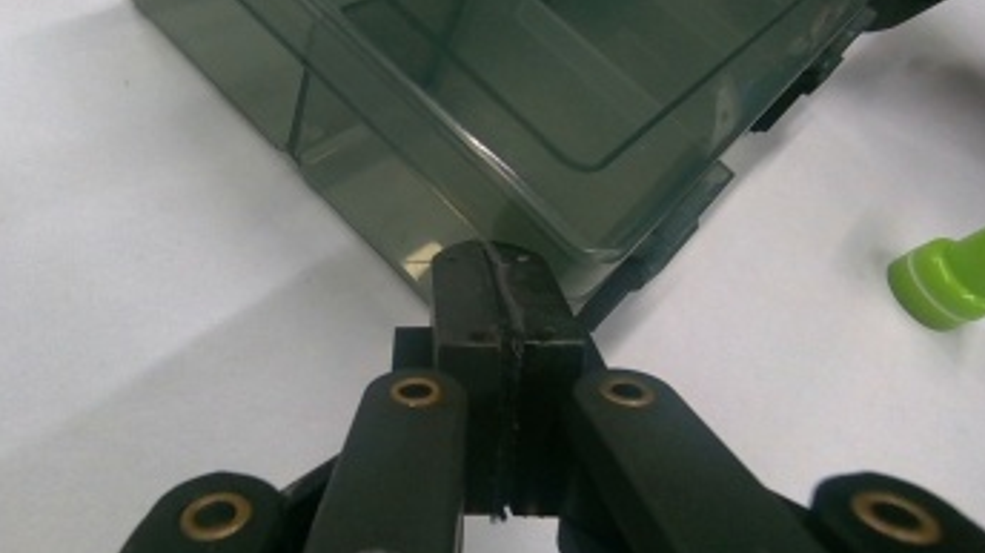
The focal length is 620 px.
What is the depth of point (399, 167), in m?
0.12
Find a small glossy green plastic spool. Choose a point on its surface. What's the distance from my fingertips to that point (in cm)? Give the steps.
Where the fingertips would meet: at (473, 297), depth ≈ 11.2 cm
Small glossy green plastic spool: at (954, 279), depth ≈ 18.1 cm
Forward = object depth − fingertip depth = 18.1 − 11.2 = 6.9 cm
Right of the fingertips ≈ 14.8 cm
Down from the fingertips ≈ -0.4 cm
Total distance = √(forward² + right² + down²) = √(6.9² + 14.8² + (-0.4)²) = 16.3 cm
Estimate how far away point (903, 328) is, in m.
0.19
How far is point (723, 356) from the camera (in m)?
0.16
